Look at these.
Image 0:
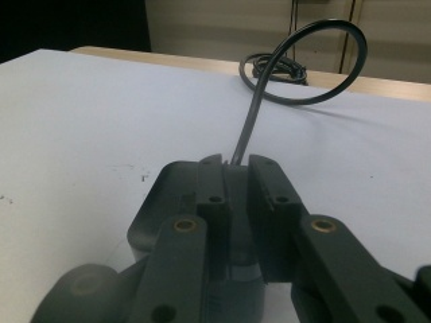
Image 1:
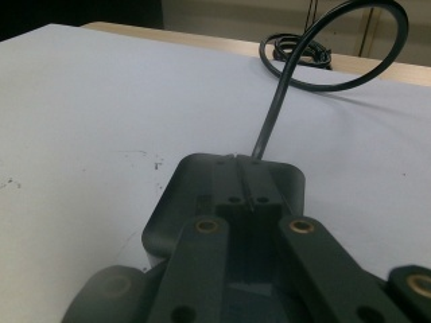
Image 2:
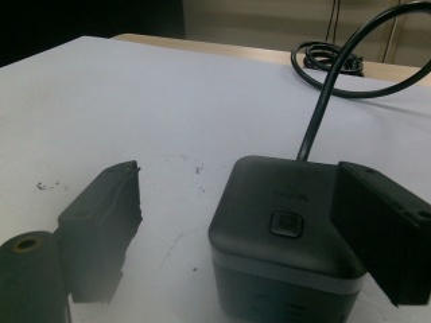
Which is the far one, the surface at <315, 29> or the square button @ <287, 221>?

surface at <315, 29>

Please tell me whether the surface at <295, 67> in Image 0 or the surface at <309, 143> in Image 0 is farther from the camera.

surface at <295, 67> in Image 0

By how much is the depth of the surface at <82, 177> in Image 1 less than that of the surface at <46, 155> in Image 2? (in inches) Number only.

1.8

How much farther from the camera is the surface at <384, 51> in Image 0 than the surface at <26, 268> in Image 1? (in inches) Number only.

42.2

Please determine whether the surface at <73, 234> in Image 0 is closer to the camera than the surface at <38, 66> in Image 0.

yes

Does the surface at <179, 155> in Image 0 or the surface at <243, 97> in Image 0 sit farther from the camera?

surface at <243, 97> in Image 0

